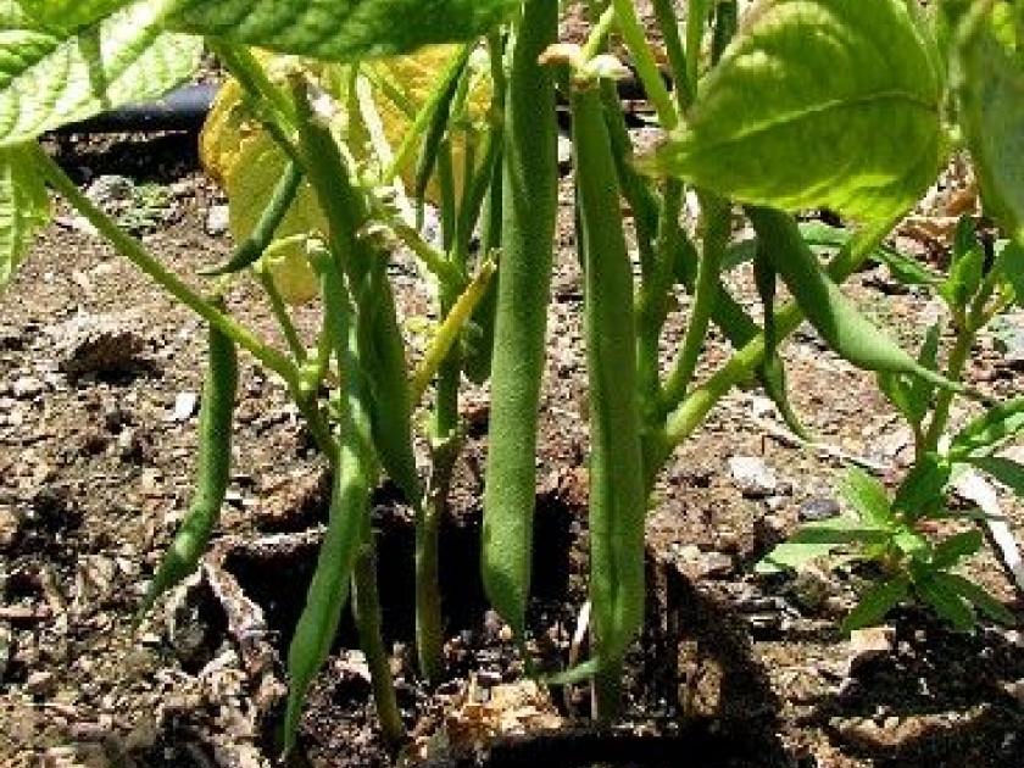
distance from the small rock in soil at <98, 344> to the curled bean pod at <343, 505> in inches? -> 10.4
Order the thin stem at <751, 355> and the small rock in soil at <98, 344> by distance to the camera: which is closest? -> thin stem
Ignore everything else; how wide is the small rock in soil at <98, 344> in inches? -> 0.7
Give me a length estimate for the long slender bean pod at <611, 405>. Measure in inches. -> 5.0
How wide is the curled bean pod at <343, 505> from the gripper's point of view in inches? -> 0.3
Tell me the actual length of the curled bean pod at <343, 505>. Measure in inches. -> 4.0
